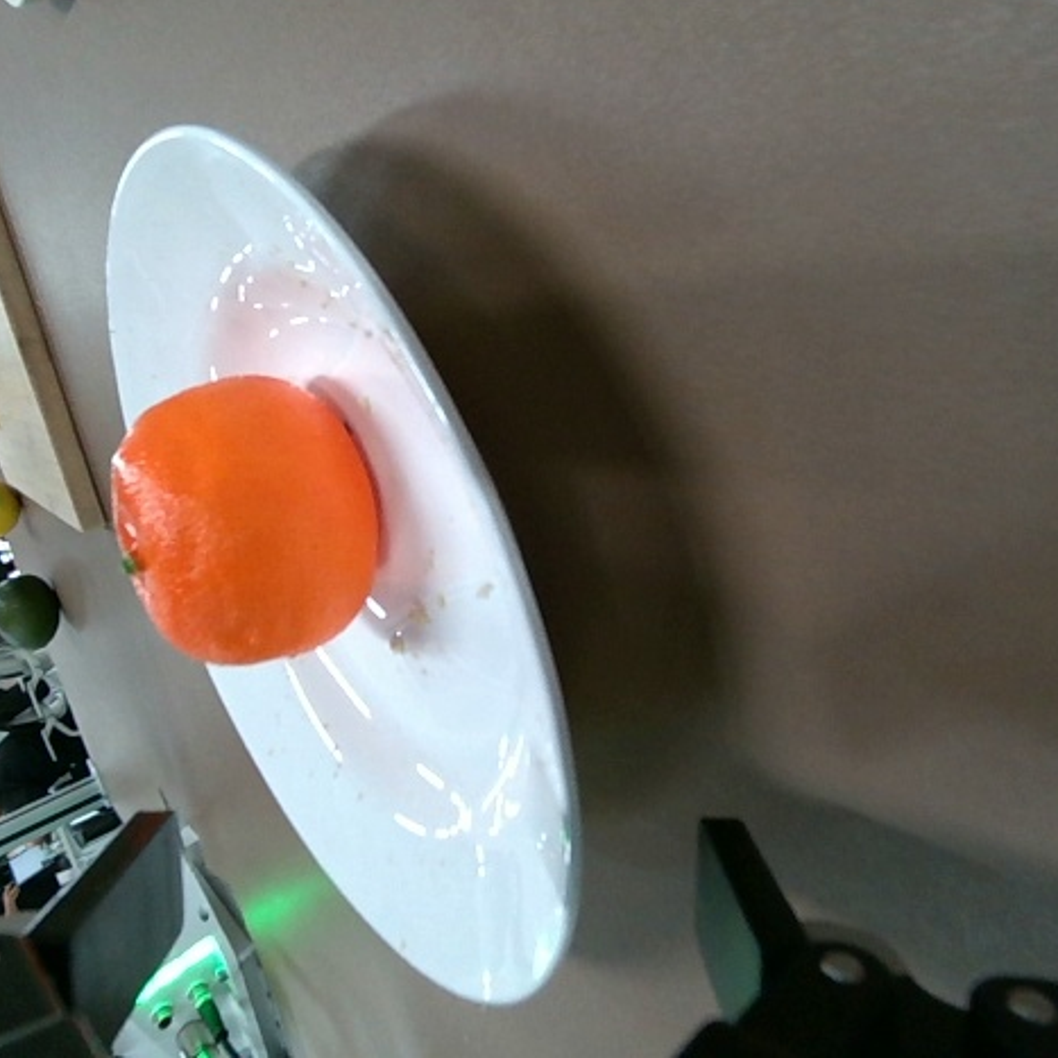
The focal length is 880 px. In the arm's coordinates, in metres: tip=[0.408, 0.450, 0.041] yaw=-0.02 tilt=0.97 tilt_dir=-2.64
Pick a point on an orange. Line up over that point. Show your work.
Orange: at (248, 515)
Spot straight below the gripper: (524, 787)
Gap right in the image ~ -0.069 m
Gap up in the image ~ 0.039 m
Image right, in the arm's axes = (cos(yaw), sin(yaw)) = (cos(-0.02), sin(-0.02)) = (1.000, -0.020)
Image up, in the arm's axes = (-sin(yaw), cos(yaw)) = (0.020, 1.000)
Move = gap right * image right + gap up * image up = -0.069 * (1.000, -0.020) + 0.039 * (0.020, 1.000) = (-0.068, 0.040) m
Target = tip + move = (0.408, 0.450) + (-0.068, 0.040) = (0.340, 0.490) m
Distance to move = sqrt((-0.068)**2 + 0.040**2) = 0.079 m
Lined up before moving (within 0.02 m)? 0.079 >= 0.02, so no
